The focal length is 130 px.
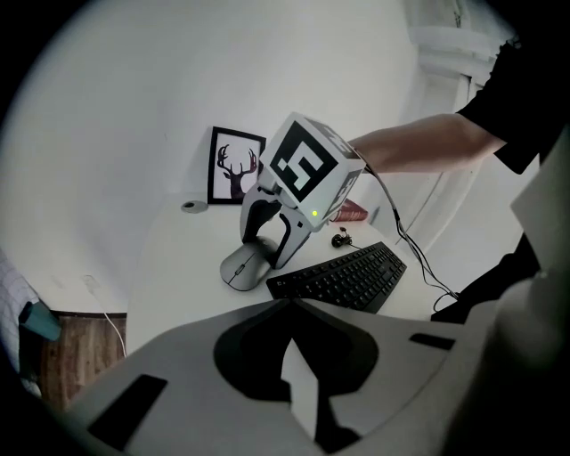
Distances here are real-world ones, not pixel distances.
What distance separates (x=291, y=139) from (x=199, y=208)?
29.2 centimetres

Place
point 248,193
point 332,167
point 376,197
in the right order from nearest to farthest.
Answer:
point 332,167 < point 248,193 < point 376,197

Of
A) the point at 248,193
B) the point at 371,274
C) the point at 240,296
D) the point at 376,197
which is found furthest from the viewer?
the point at 376,197

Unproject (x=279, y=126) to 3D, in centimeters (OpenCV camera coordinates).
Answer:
(-2.4, -31.5, 35.3)

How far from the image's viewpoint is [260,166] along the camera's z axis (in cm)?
37.0

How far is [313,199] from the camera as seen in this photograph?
0.366 feet

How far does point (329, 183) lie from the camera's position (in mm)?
97

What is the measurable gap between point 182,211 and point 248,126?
288 mm

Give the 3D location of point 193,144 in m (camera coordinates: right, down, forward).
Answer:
(-0.242, -0.220, 0.272)

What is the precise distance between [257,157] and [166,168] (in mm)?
254

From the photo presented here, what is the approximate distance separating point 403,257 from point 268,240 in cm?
51.5

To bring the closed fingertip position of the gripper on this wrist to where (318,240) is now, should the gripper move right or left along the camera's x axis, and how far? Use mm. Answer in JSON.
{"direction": "right", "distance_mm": 72}

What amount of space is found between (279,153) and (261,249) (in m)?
0.14

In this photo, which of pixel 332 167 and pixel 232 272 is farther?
pixel 232 272

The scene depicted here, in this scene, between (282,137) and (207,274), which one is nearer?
(282,137)

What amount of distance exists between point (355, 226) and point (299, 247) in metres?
0.42

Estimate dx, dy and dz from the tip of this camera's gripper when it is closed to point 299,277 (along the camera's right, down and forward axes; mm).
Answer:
(11, 18, 83)

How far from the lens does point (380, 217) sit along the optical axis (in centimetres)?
99.4

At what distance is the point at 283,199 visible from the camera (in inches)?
6.06

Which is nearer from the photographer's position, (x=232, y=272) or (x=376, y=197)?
(x=232, y=272)

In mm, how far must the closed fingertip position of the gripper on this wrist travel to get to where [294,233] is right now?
79

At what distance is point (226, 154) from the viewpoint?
310 mm

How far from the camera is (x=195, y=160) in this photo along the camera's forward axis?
29.9cm

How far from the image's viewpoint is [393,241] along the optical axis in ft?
2.52

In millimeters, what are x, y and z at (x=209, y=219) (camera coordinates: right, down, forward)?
(-172, -22, 274)

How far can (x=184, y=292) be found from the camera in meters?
0.14

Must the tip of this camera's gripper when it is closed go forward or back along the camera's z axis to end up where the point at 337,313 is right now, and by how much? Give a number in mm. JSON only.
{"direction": "back", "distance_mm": 35}
